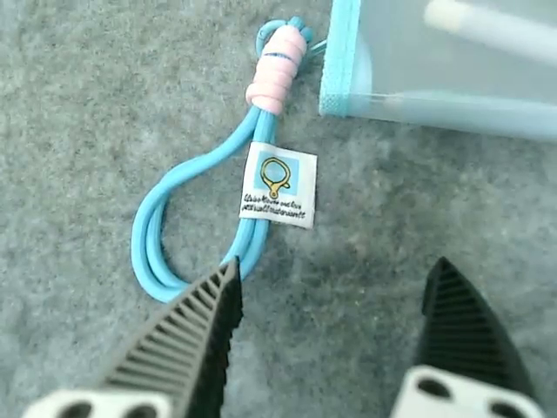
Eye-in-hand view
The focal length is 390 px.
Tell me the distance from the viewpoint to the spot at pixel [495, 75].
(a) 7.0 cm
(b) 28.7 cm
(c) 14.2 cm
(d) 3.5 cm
c
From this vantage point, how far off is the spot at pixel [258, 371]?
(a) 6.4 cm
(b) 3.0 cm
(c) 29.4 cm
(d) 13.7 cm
d
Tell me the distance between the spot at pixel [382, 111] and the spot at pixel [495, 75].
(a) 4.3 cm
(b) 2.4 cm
a
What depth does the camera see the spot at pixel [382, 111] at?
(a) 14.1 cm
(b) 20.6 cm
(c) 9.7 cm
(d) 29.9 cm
a
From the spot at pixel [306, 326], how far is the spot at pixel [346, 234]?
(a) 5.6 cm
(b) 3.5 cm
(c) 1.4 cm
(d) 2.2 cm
b
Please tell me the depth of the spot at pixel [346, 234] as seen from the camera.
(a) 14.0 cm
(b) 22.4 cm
a
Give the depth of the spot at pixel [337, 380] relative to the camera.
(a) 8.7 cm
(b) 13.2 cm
b
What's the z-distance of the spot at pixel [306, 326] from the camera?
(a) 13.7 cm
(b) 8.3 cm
a
